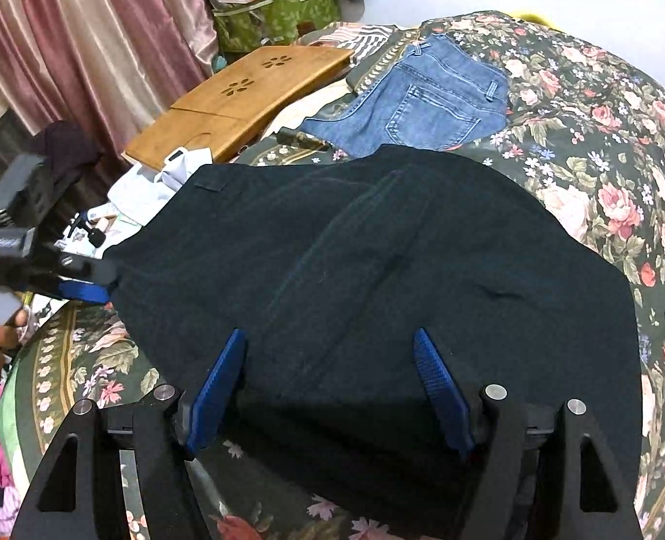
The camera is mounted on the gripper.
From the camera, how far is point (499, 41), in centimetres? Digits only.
40.0

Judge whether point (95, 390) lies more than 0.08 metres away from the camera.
yes

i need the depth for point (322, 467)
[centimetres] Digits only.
9.3

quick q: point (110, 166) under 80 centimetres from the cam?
no

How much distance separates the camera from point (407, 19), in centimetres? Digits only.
108.8

